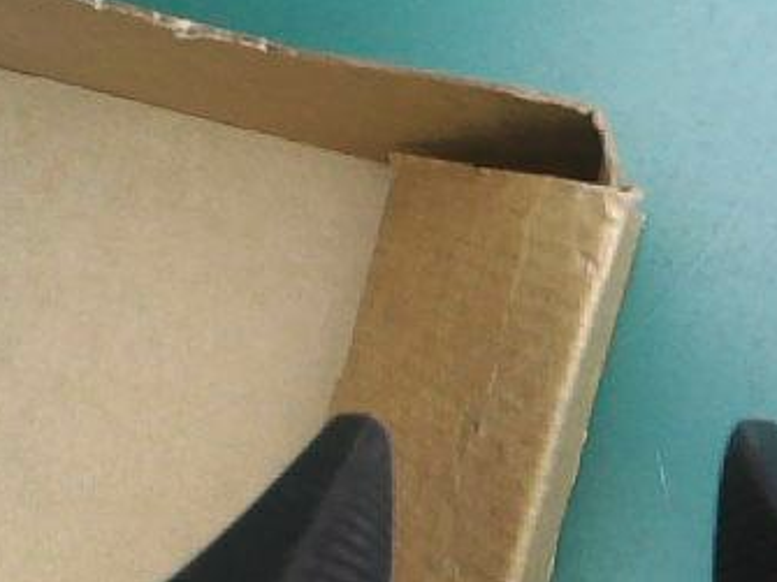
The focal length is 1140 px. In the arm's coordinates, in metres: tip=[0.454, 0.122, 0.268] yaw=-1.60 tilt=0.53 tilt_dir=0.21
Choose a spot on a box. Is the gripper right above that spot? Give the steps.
Box: at (117, 242)
Spot straight below the gripper: (635, 423)
Gap right in the image ≈ -0.145 m
Gap up in the image ≈ 0.047 m
Image right, in the arm's axes = (cos(yaw), sin(yaw)) = (cos(-1.60), sin(-1.60)) = (-0.029, -1.000)
Image up, in the arm's axes = (-sin(yaw), cos(yaw)) = (1.000, -0.029)
Move = gap right × image right + gap up × image up = -0.145 × (-0.029, -1.000) + 0.047 × (1.000, -0.029) = (0.051, 0.144) m
Goal = tip + move = (0.454, 0.122) + (0.051, 0.144) = (0.505, 0.266) m
Length of the move = √(0.051² + 0.144²) = 0.153 m
Lined up (within 0.02 m)? 0.153 ≥ 0.02, so no
